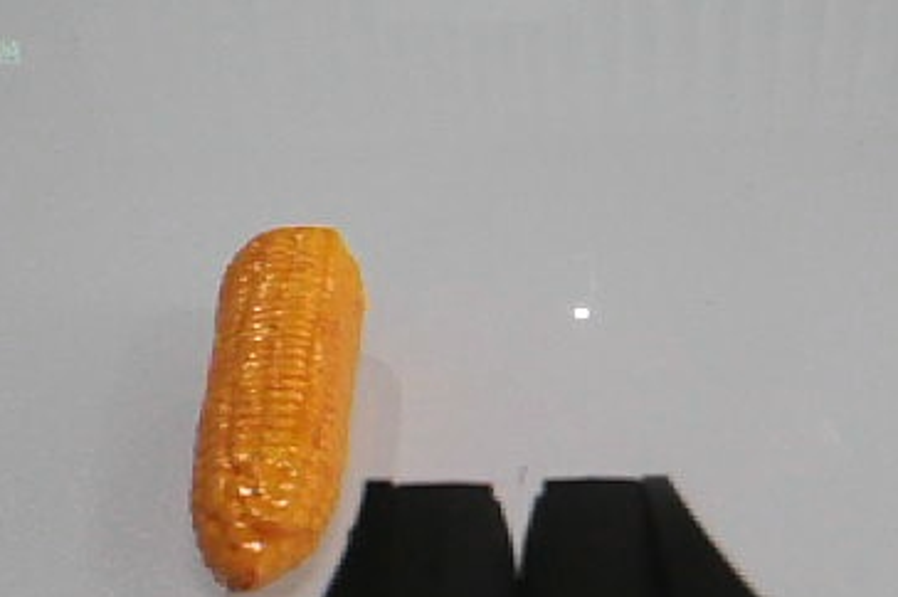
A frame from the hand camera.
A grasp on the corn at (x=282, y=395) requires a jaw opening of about 42 mm.
